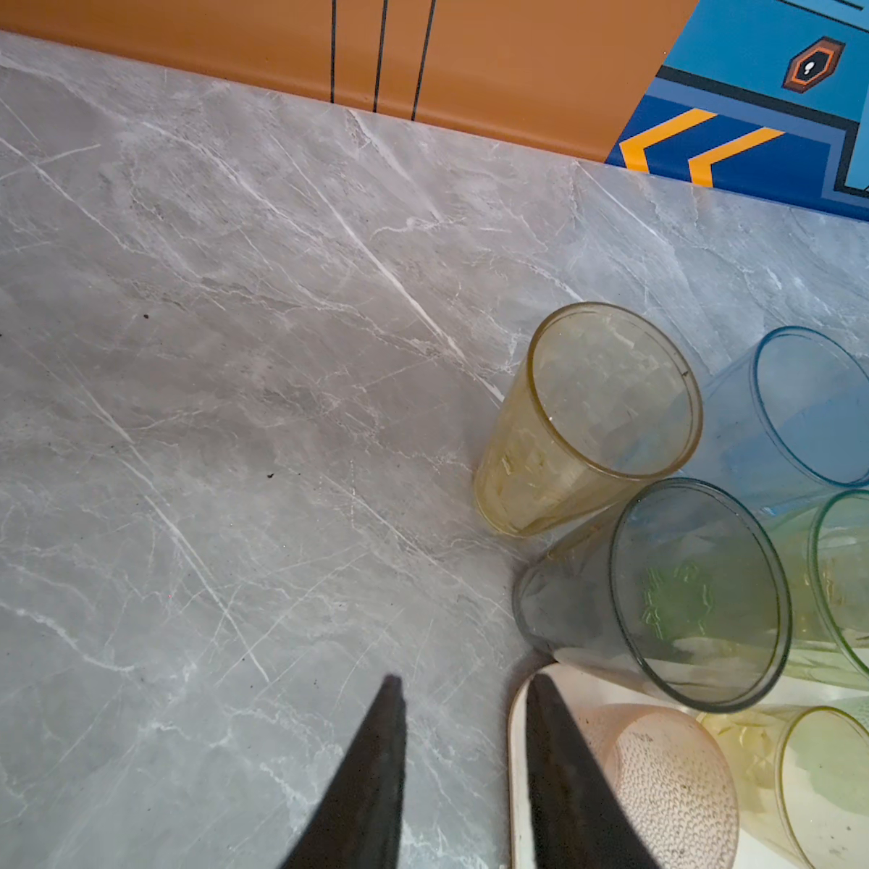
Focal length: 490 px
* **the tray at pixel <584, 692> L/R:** right
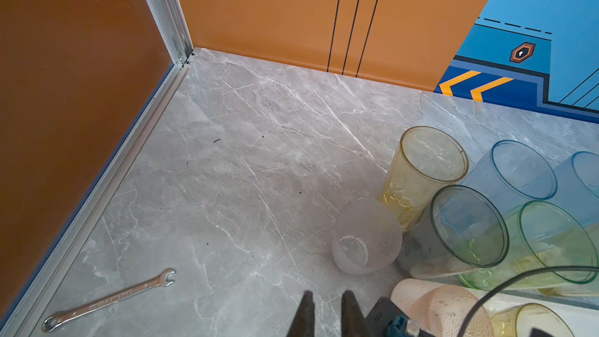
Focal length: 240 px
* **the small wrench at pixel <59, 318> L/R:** left
